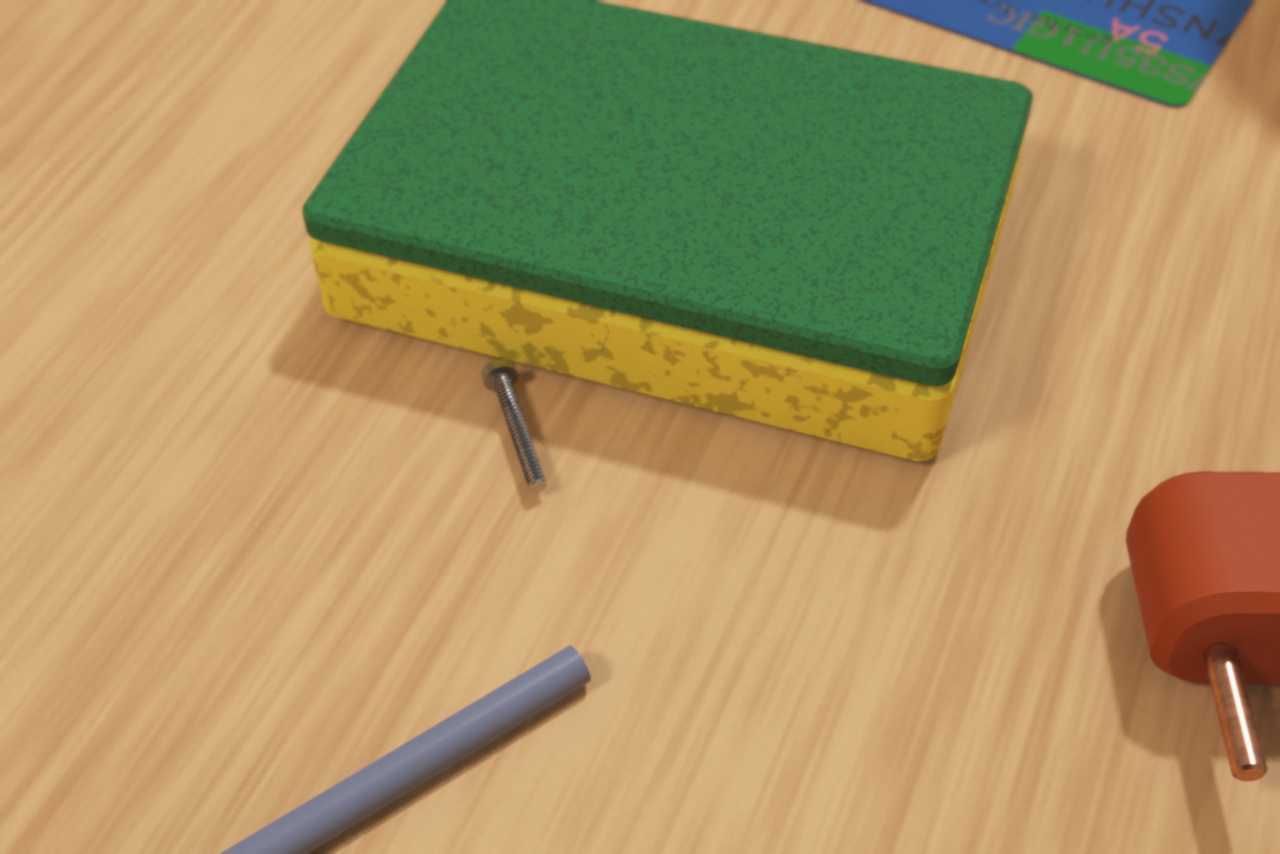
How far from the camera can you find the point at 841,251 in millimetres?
242

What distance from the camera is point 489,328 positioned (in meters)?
0.25

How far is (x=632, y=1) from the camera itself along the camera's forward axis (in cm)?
32.5

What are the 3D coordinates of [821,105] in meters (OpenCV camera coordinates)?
(0.030, -0.053, 0.264)

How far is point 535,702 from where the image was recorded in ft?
0.70

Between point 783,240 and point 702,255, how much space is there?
0.042 ft

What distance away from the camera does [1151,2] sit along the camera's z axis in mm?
321

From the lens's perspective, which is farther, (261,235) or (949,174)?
(261,235)

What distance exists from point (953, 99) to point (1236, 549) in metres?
0.09

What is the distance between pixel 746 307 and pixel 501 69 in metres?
0.07

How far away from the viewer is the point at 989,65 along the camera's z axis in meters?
0.31

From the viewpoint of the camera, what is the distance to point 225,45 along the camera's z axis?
12.48 inches

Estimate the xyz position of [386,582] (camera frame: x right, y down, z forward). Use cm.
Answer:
(-3.7, 2.3, 23.3)

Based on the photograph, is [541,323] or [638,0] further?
[638,0]

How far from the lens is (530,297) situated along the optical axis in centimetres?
24.7

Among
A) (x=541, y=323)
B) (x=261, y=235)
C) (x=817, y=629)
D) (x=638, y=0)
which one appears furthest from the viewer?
(x=638, y=0)

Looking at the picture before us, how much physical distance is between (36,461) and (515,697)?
0.09 meters
